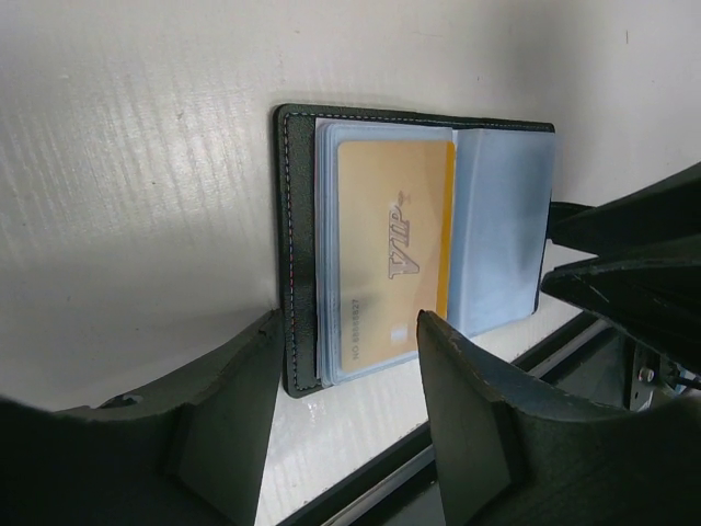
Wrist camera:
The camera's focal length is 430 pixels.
Measured along the approach axis, the fingertips are short of the tan credit card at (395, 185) by 4.0 cm.
Measured along the approach axis, the fingertips are short of the card holder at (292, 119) by 3.8 cm.
The arm's lateral step to align the jaws with the card holder is 1.7 cm to the left.
Taken left-right from the claw, the tan credit card is located 1.7 cm to the right.
